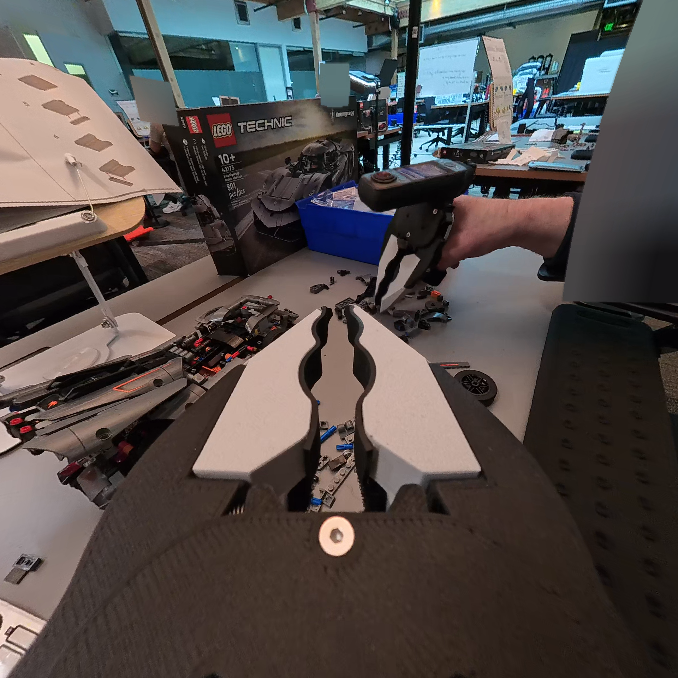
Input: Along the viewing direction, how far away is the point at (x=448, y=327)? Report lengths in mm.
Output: 395 mm
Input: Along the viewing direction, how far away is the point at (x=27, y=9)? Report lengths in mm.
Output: 4050 mm
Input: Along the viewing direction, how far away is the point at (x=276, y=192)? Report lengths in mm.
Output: 545 mm
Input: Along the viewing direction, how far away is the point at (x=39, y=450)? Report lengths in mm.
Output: 192 mm
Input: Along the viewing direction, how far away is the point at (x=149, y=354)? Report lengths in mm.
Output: 285 mm
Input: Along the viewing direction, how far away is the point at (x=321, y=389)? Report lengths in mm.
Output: 326 mm
